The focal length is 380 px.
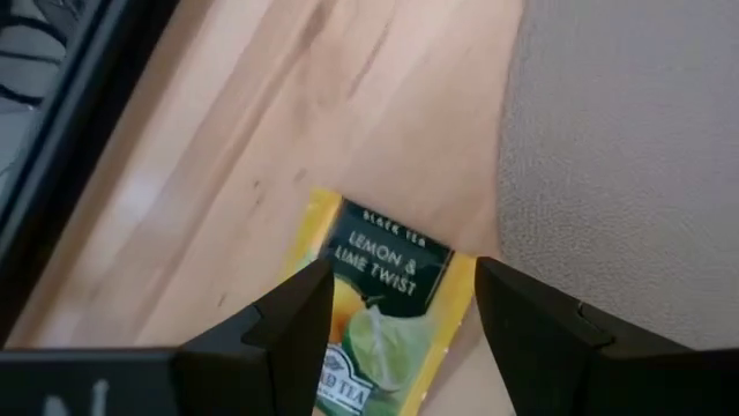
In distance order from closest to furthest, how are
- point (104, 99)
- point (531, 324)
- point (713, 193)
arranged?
1. point (531, 324)
2. point (713, 193)
3. point (104, 99)

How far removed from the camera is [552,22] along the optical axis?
0.109 meters

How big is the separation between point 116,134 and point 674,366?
198 mm

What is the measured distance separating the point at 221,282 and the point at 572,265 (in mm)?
123

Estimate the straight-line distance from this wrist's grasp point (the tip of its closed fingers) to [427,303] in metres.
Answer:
0.013

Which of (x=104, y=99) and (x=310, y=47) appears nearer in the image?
(x=310, y=47)

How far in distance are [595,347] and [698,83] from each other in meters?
0.085

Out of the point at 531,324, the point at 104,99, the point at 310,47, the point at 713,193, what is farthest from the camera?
the point at 104,99

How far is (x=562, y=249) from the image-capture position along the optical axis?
0.353 feet

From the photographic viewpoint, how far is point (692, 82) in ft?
0.323

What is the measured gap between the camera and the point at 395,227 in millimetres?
119

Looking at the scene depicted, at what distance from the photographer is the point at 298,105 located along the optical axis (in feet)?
0.443

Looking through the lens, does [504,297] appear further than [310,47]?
No

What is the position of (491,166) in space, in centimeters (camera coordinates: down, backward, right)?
(-1.4, -11.4, 3.6)

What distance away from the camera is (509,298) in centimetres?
8.3

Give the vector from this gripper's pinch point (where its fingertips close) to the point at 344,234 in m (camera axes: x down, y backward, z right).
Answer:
(-0.012, -0.014, -0.019)

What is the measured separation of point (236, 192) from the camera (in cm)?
14.3

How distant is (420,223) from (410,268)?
0.049 feet

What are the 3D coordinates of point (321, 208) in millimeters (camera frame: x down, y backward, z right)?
(-1, -129, -18)

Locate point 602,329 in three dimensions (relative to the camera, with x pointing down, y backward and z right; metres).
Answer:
(0.020, -0.063, 0.039)

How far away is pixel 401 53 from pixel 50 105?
0.149 meters

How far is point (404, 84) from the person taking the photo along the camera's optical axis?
123 millimetres

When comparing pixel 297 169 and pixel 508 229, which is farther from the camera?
pixel 297 169

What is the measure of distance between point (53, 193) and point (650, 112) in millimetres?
232

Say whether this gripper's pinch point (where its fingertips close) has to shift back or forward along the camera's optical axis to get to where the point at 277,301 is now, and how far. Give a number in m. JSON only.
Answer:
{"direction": "back", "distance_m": 0.032}

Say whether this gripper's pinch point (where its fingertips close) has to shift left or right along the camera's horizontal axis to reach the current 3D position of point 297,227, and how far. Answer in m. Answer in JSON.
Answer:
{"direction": "left", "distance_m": 0.037}

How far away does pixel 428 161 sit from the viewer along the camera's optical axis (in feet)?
0.394
